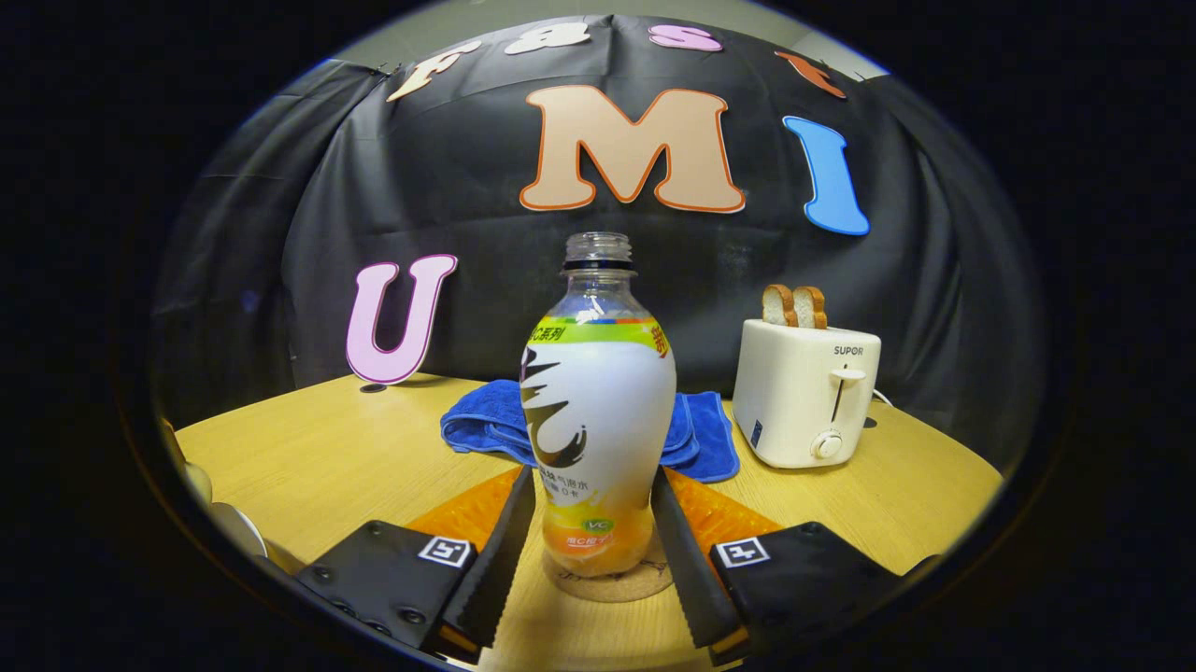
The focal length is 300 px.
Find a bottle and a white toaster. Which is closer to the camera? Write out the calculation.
Bottle: pixel (595, 367), depth: about 9.4 cm
White toaster: pixel (807, 367), depth: about 22.5 cm
Compare the depths: 9.4 < 22.5
Answer: bottle
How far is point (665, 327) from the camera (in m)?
0.472
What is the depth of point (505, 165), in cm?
43.6
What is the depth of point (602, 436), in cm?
9.6
